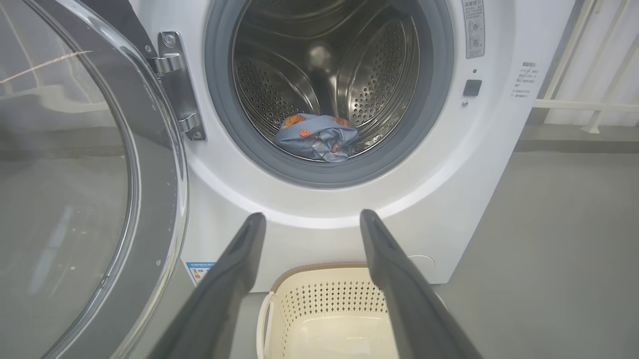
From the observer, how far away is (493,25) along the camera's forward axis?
299mm

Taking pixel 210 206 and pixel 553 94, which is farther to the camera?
pixel 553 94

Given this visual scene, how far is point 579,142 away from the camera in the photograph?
1.312 metres

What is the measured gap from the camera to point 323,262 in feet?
1.745

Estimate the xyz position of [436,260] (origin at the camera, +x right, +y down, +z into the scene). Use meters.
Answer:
(0.253, 0.150, 0.525)

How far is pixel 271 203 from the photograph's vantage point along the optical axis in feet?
1.543

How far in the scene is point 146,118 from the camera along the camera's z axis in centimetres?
27.2

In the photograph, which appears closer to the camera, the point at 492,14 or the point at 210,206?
the point at 492,14

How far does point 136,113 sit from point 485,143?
1.558 ft

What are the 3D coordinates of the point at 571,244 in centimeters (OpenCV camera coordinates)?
(81.1, 17.2, 74.4)

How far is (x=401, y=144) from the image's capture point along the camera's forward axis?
0.394 metres

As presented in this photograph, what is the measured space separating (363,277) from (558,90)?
1.542 m

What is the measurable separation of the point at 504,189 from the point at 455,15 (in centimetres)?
96.3

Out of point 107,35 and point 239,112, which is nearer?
point 107,35

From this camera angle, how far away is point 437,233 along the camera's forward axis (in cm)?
47.9

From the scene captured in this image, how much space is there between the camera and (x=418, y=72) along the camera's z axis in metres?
0.353

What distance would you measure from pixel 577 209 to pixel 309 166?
113.4 centimetres

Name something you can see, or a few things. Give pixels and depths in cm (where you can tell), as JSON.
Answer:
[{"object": "steel drum", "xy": [321, 85]}, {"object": "cream basket", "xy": [324, 314], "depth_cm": 55.5}]
